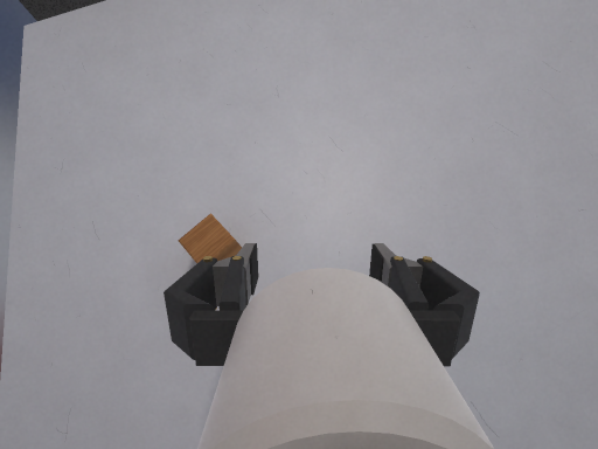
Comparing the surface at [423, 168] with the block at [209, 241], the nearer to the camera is the block at [209, 241].
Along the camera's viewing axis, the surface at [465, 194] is 242 mm out.
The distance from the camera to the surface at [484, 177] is 247 mm.
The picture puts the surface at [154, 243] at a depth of 249 mm.
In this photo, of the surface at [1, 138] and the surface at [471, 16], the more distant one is the surface at [1, 138].
